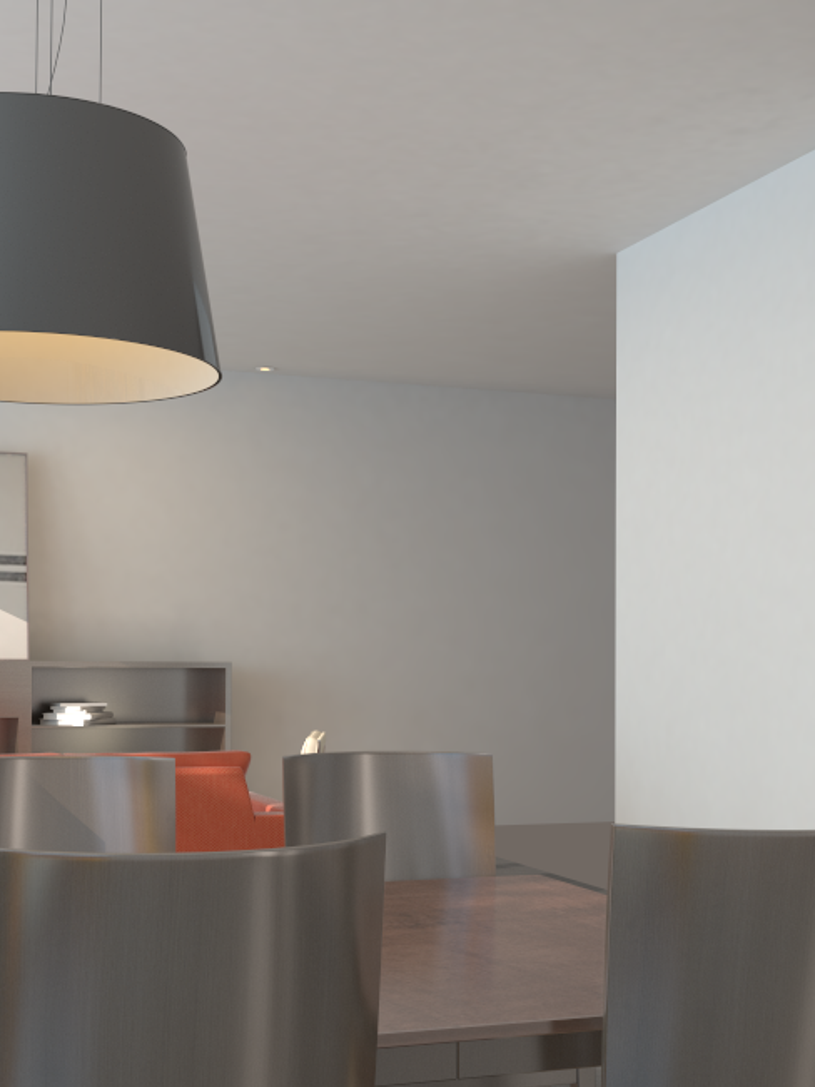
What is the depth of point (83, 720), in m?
9.216
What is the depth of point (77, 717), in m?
9.217
